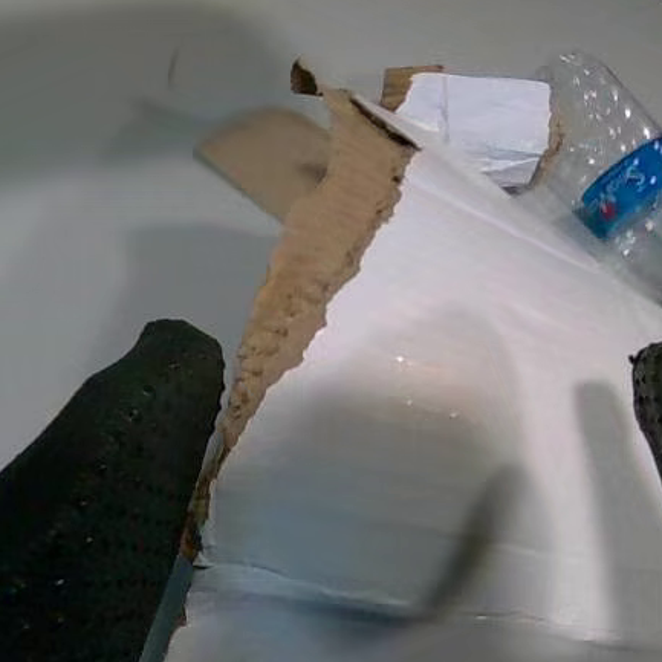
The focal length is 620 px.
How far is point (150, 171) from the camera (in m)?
0.212
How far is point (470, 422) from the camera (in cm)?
11.4
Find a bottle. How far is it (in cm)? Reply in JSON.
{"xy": [618, 173], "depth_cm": 28.7}
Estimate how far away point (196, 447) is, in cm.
8.6
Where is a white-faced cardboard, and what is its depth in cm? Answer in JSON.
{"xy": [465, 404], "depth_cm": 11.4}
